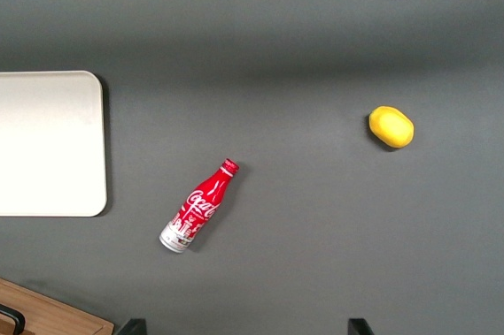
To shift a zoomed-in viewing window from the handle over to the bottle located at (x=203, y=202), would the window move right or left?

right

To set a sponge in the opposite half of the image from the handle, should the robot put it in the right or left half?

right

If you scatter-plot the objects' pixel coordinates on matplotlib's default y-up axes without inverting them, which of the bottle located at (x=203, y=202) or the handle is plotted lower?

the bottle

